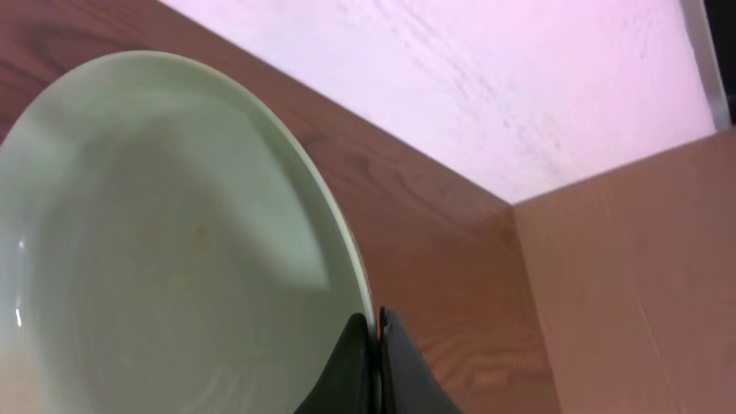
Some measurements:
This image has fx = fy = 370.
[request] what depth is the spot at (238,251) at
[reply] around 13.2 cm
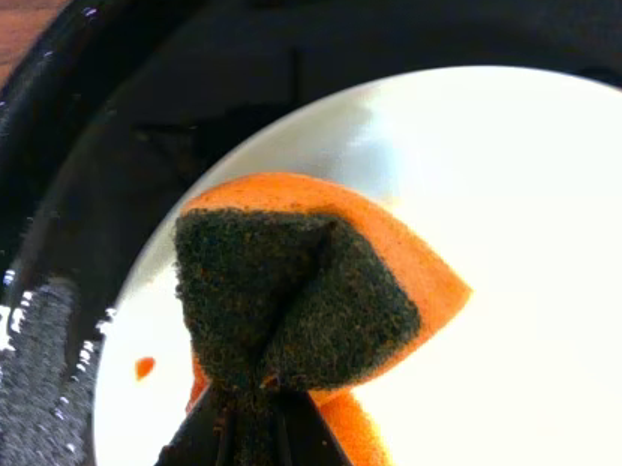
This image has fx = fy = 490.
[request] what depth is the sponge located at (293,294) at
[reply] around 9.1 cm
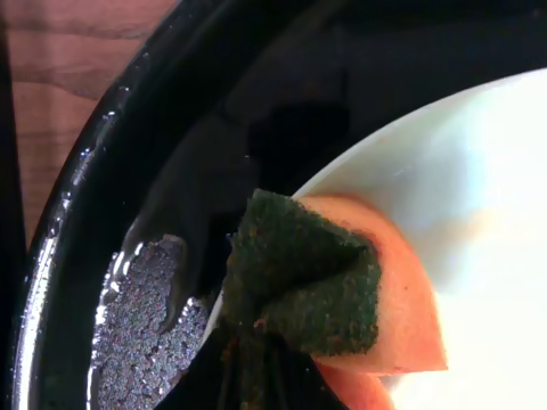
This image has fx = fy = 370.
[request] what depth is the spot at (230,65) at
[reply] around 9.4 cm
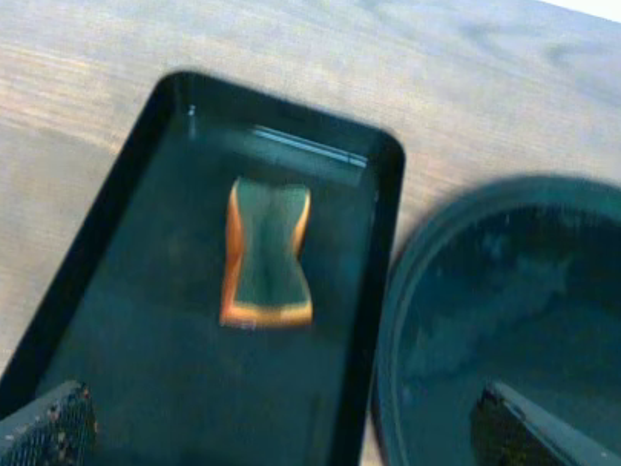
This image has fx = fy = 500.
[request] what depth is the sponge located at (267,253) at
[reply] around 31.5 cm
